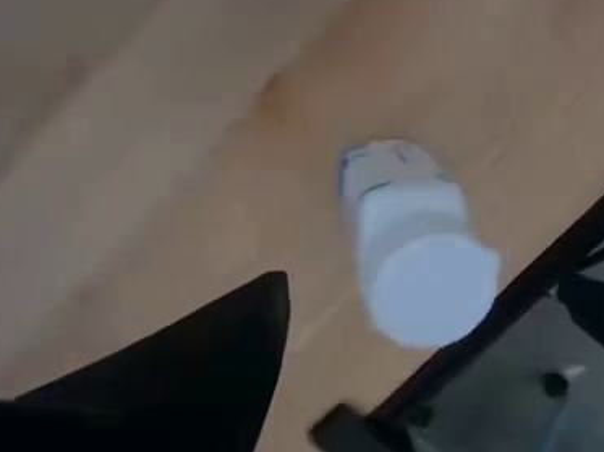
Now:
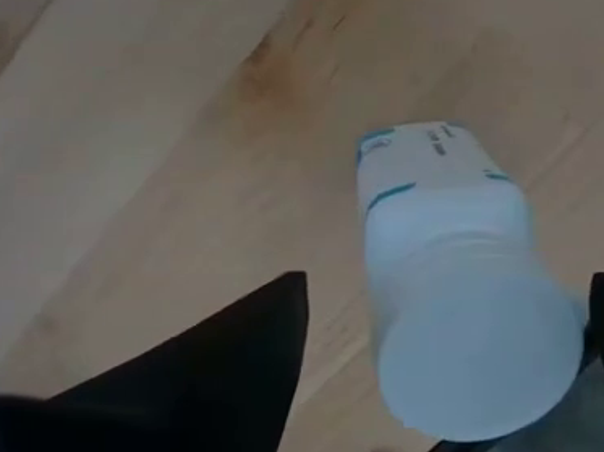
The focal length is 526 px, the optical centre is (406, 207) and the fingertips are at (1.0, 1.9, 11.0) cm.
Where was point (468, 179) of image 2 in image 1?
[424, 179]
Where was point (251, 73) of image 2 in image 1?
[265, 97]
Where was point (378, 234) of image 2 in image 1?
[367, 214]
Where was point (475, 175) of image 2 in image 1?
[429, 177]
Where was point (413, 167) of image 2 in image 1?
[387, 171]
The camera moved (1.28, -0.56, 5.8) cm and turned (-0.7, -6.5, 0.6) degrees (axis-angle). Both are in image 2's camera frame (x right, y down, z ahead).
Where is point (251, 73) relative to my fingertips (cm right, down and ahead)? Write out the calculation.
Match in image 1: (265, 97)
Lens distortion: small
With the camera's turn undone = (265, 97) rotated by (0.7, 6.5, -0.6) degrees = (326, 94)
Shift in x = 326 - 251 = 75 px
Pixels from centre = 326 - 406 = -80 px
Depth = (focal length · move right - pixels from centre · move ahead) / shift = (526 · 1.28 - (-80) · 5.8) / 75 = (673.28 - (-464)) / 75 = 1137.28 / 75 = 15.2 cm
Right of the camera = (x - centre x) · depth / focal length = (251 - 406) · 15.2 / 526 = -4.5 cm
Down from the camera = (y - centre y) · depth / focal length = (73 - 207) · 15.2 / 526 = -3.9 cm
Offset = (right, down, depth) - fingertips = (-4.5, -3.9, 15.2) - (1.0, 1.9, 11.0) = (-5.5, -5.8, 4.2) cm
Between the fingers? no
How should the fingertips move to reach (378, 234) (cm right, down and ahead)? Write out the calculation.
Match in image 1: (367, 214)
Lens distortion: small
With the camera's turn undone = (367, 214) rotated by (0.7, 6.5, -0.6) degrees = (427, 208)
Shift in x = 427 - 378 = 49 px
Pixels from centre = 427 - 406 = 21 px
Depth = (focal length · move right - pixels from centre · move ahead) / shift = (526 · 1.28 - 21 · 5.8) / 49 = (673.28 - 121.8) / 49 = 551.48 / 49 = 11.3 cm
Right of the camera = (x - centre x) · depth / focal length = (378 - 406) · 11.3 / 526 = -0.6 cm
Down from the camera = (y - centre y) · depth / focal length = (234 - 207) · 11.3 / 526 = 0.6 cm
Offset = (right, down, depth) - fingertips = (-0.6, 0.6, 11.3) - (1.0, 1.9, 11.0) = (-1.6, -1.3, 0.3) cm
Between the fingers? maybe
